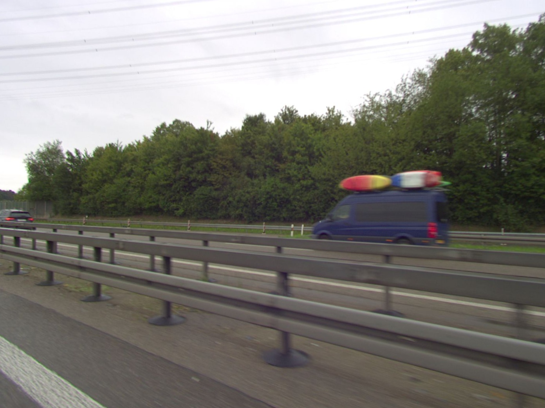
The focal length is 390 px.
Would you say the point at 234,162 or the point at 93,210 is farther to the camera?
the point at 93,210

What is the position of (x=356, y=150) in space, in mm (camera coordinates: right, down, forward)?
(7869, -4890, 36807)

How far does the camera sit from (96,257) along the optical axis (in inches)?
504

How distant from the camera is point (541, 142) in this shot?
99.7ft

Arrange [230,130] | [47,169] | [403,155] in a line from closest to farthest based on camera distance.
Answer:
[403,155] < [230,130] < [47,169]

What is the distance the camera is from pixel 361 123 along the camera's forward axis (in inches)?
1475

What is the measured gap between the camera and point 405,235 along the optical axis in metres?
15.3

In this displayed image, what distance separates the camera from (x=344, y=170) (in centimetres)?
4057

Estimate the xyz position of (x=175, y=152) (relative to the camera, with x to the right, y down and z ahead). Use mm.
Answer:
(-13066, -6781, 52347)

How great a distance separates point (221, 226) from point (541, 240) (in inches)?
1323

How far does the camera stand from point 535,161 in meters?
28.9

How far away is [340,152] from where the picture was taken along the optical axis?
3989 cm

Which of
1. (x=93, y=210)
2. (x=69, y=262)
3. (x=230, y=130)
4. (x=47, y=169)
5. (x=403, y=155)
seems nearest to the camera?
(x=69, y=262)

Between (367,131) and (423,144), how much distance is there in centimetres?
973

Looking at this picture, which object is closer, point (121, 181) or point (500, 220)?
point (500, 220)

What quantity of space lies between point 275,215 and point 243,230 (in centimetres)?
404

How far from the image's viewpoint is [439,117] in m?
31.9

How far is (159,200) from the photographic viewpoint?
52.0 metres

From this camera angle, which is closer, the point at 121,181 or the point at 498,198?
the point at 498,198

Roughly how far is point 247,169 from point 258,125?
8820 mm

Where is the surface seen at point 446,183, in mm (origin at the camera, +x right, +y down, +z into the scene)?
(6364, -737, 14462)

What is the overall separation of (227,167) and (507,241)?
41.3 meters

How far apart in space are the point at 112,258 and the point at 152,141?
204ft
